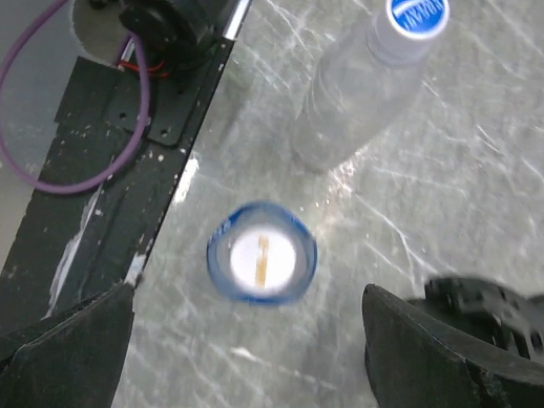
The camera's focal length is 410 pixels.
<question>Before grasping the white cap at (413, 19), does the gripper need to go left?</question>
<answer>No.</answer>
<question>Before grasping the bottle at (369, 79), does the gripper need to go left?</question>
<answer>No.</answer>
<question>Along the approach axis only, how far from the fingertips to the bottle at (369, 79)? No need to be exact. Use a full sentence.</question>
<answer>The along-axis distance from the fingertips to the bottle at (369, 79) works out to 13 cm.</answer>
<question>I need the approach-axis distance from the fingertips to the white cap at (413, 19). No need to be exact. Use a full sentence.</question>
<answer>Along the tool axis, the white cap at (413, 19) sits beyond the tool tip by 11 cm.</answer>
